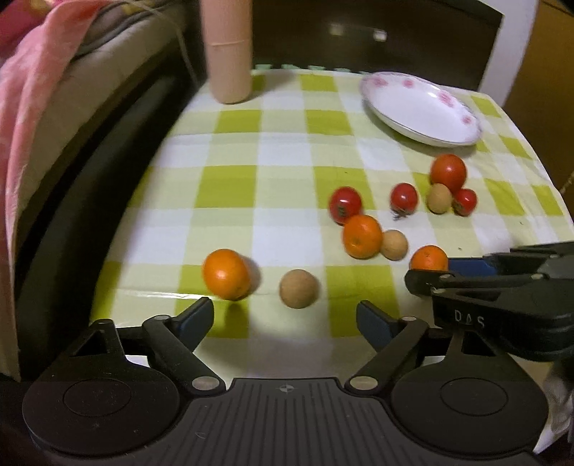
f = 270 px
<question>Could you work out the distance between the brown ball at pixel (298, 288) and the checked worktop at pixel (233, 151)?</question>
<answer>~17.7 centimetres</answer>
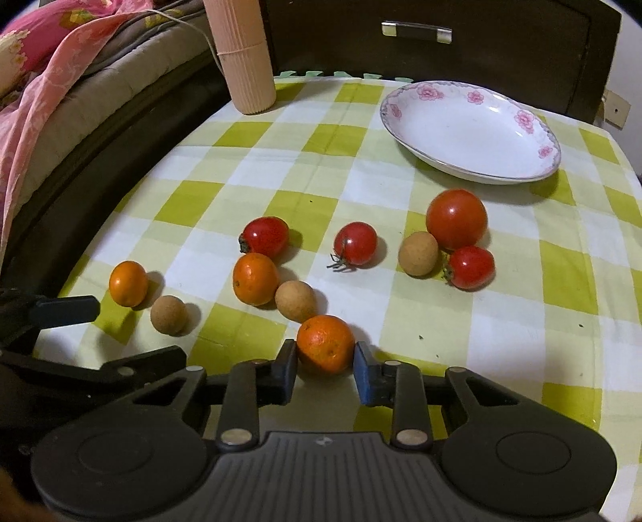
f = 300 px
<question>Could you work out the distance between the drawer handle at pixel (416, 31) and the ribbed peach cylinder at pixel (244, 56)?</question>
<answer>~21.7 centimetres</answer>
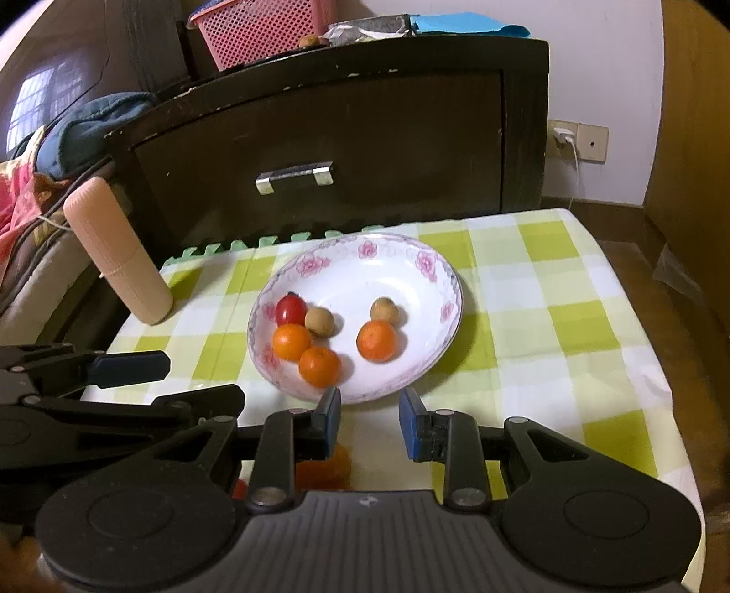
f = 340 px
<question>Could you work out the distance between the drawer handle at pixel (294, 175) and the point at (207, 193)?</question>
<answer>~13.7 centimetres</answer>
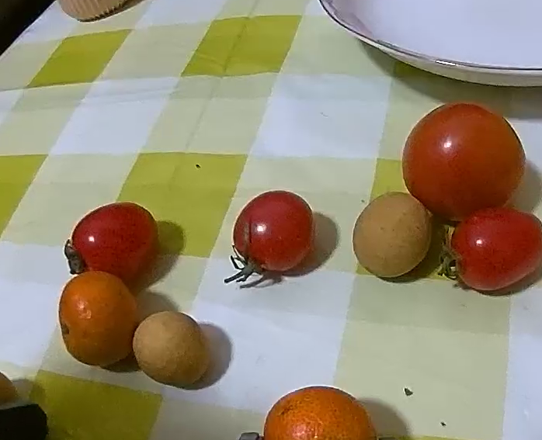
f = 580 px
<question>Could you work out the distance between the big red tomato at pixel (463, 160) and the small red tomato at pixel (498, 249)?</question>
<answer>~3.3 centimetres</answer>
